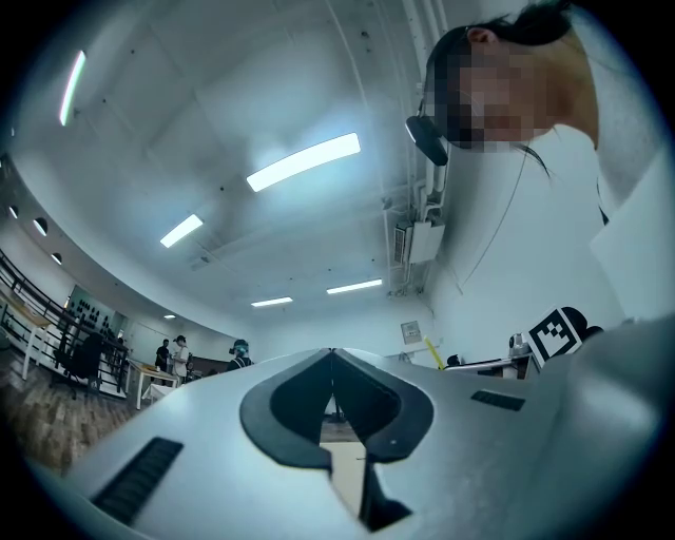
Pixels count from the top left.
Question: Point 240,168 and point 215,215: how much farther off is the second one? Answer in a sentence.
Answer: Point 215,215 is farther from the camera than point 240,168 by 0.58 m.

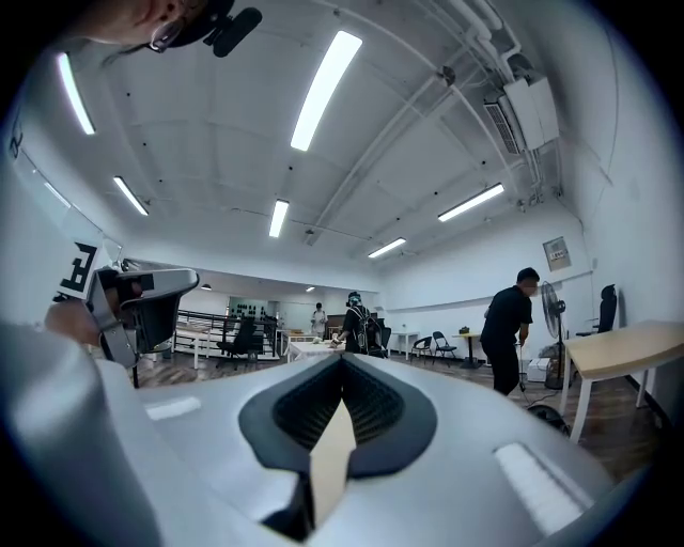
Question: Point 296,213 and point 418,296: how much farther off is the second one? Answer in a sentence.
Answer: Point 418,296 is farther from the camera than point 296,213 by 0.95 m.

